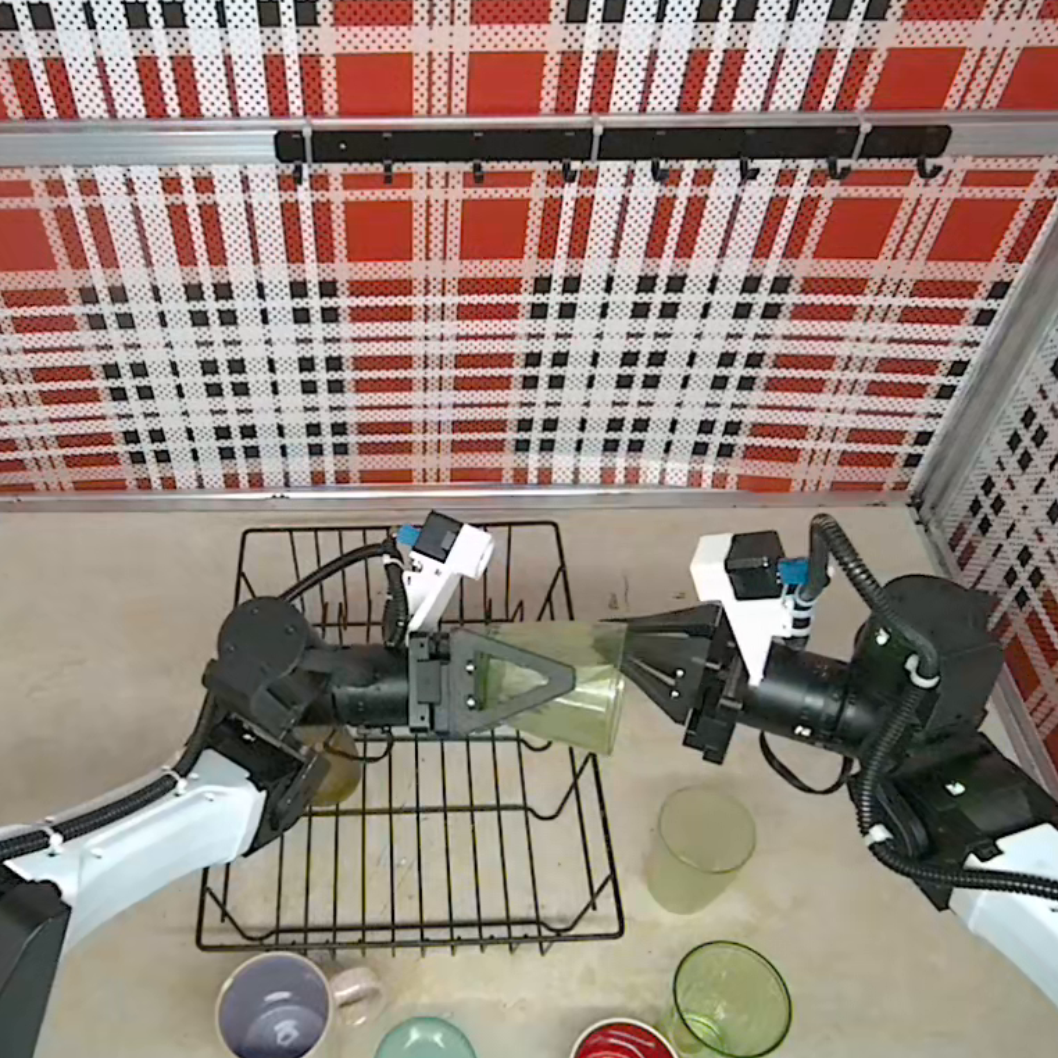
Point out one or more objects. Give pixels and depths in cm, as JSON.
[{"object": "pale green frosted glass", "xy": [689, 867], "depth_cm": 82.9}, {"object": "green ribbed glass cup", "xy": [600, 653], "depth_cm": 68.2}, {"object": "amber textured glass cup", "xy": [338, 781], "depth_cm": 94.1}, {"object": "black wire dish rack", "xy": [499, 837], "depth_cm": 92.9}]
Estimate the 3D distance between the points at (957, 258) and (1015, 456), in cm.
23.0
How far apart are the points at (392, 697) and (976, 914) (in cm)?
34.8
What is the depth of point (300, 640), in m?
0.604
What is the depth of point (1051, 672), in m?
1.055
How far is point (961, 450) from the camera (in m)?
1.181
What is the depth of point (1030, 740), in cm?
107.7
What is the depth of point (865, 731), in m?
0.607
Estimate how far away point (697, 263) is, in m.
1.044
